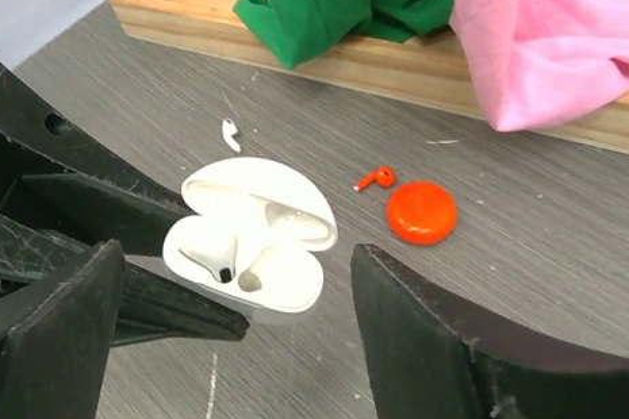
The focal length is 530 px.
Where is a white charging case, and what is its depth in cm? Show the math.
Pixel: (257, 199)
Endpoints: (189, 217), (315, 257)
Size in pixels = √((315 - 189)² + (257 - 217)²) = 132 px
Actual size ≈ 4.0 cm
Depth = focal length · actual size / size in pixels = 530 · 4.0 / 132 = 16.1 cm
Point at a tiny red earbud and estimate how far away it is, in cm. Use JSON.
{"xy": [383, 177], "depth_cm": 41.5}
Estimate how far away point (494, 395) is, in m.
0.067
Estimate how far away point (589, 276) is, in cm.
35.2
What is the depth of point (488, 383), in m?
0.068
